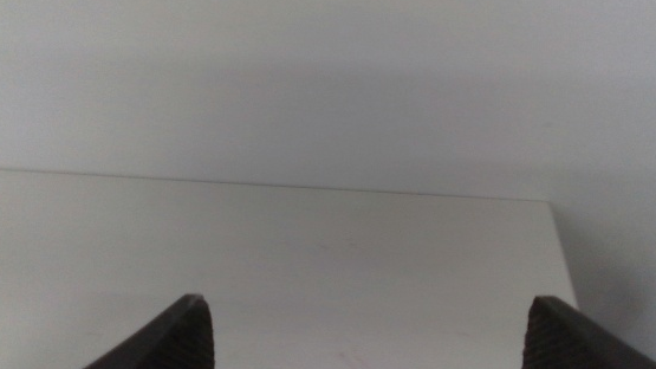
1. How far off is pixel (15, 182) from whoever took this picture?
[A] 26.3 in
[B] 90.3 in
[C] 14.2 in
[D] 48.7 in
[A] 26.3 in
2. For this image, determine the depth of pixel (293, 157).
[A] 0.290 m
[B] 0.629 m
[B] 0.629 m
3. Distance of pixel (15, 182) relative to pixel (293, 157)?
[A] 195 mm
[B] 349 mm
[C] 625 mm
[B] 349 mm
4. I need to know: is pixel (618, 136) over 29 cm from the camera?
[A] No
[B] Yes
[B] Yes
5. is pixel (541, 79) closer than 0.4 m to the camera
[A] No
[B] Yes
[A] No
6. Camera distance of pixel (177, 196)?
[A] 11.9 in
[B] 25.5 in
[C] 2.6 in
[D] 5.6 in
[B] 25.5 in
